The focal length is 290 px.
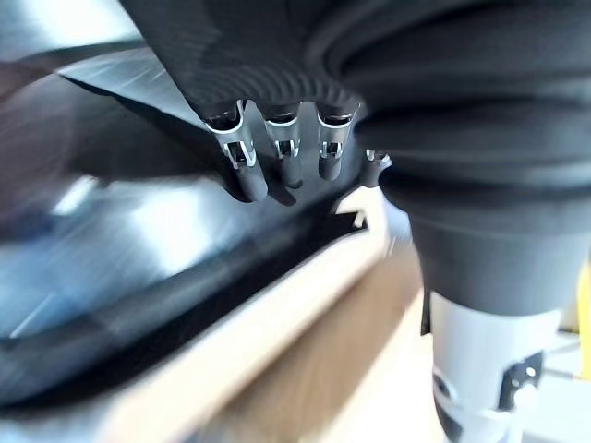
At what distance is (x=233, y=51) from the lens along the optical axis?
65 mm

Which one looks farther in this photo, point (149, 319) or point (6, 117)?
point (149, 319)

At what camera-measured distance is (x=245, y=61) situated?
6.7cm

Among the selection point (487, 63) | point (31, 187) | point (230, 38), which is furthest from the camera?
point (31, 187)

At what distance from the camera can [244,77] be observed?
0.07 meters

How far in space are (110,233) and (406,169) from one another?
0.10m

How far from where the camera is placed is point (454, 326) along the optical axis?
7.0cm

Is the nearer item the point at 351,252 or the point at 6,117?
the point at 6,117

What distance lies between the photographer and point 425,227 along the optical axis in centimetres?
6.3

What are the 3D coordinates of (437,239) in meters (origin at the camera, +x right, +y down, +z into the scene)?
(0.029, 0.000, 0.062)

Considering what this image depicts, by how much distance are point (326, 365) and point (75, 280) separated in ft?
0.32

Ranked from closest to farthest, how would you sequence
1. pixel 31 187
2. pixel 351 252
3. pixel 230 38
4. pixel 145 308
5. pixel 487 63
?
1. pixel 487 63
2. pixel 230 38
3. pixel 31 187
4. pixel 145 308
5. pixel 351 252

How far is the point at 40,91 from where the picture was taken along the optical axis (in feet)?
0.27

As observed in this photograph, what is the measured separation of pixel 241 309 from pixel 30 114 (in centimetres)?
8.9

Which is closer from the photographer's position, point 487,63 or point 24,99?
point 487,63

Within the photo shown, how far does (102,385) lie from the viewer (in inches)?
3.75

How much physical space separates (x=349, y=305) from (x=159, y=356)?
0.282 feet

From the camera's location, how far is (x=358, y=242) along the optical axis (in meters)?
0.16

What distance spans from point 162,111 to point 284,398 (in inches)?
4.60

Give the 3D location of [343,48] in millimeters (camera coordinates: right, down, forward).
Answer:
(8, -36, 54)

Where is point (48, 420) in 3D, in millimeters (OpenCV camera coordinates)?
(-73, 53, 83)

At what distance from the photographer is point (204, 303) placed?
0.12 meters

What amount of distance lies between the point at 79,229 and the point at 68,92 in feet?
0.14
